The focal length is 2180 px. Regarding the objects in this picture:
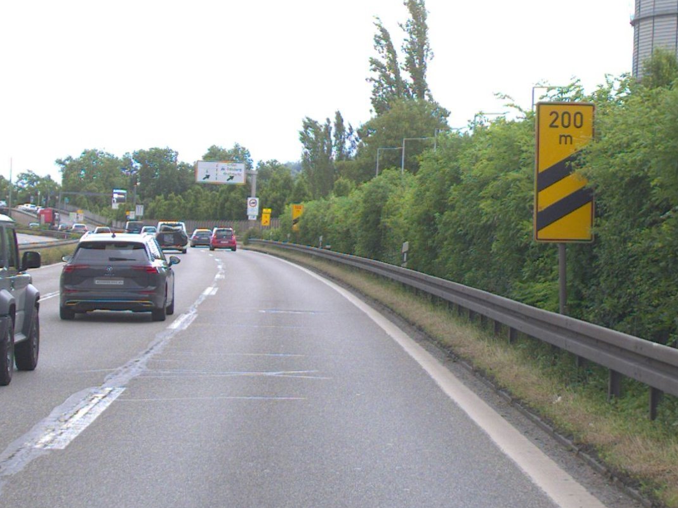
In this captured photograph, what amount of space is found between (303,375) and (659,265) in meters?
4.31

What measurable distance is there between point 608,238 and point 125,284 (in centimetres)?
1244

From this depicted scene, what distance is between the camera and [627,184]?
20.7m

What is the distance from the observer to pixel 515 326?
90.9 feet

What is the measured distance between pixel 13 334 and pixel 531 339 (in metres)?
7.56

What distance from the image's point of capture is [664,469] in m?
13.2

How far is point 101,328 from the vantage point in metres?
31.9

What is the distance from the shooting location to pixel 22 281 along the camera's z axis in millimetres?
21130

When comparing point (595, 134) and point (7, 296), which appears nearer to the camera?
point (7, 296)

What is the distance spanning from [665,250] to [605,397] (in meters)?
1.88

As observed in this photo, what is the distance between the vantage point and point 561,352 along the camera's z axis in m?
21.8

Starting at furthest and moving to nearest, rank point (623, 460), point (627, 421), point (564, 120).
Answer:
1. point (564, 120)
2. point (627, 421)
3. point (623, 460)

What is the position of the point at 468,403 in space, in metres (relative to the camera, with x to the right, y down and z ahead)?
(1.18, 1.36, 19.94)

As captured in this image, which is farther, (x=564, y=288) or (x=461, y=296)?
(x=461, y=296)

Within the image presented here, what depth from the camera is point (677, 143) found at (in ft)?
58.0

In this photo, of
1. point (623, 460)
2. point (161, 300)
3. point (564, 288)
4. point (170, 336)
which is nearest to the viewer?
point (623, 460)

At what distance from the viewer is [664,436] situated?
48.6ft

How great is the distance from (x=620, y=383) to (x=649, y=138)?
292cm

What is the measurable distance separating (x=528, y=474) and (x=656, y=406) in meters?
2.32

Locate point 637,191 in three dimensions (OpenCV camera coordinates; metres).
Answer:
(2.84, -0.59, 20.71)

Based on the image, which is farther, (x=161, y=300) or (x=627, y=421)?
(x=161, y=300)

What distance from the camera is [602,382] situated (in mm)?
19536

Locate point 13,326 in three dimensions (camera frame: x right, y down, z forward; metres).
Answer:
(-3.02, 0.67, 20.18)
